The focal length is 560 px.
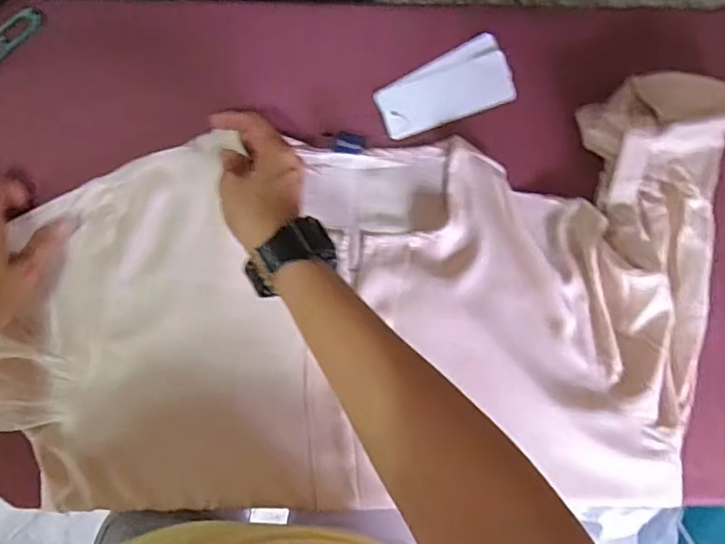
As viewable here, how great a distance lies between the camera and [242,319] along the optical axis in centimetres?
49.9

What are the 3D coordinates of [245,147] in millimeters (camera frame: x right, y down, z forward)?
(-102, -106, 463)

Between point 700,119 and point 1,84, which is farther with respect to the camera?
point 700,119

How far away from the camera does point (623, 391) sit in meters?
0.577

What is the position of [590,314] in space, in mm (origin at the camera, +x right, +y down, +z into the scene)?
(200, 36, 568)

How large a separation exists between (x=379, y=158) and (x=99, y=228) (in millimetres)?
258

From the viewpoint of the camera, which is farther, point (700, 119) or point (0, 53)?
point (700, 119)

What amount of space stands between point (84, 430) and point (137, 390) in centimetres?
5.7

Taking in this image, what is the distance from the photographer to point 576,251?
0.555m

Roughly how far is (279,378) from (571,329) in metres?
0.272

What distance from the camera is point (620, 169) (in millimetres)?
536

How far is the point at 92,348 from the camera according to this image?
0.468m

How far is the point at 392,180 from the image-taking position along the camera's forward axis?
519 millimetres

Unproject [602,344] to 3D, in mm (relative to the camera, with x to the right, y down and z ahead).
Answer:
(212, 64, 575)

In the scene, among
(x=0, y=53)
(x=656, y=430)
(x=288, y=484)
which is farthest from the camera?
(x=656, y=430)

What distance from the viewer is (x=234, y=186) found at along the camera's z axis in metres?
0.415

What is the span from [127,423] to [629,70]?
1.835 ft

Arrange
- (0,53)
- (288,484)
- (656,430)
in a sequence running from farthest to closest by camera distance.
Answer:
(656,430)
(288,484)
(0,53)

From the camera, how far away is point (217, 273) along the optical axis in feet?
1.597

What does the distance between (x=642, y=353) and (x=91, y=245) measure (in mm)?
505

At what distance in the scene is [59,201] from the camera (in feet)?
1.451

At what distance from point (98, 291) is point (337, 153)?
0.247 meters
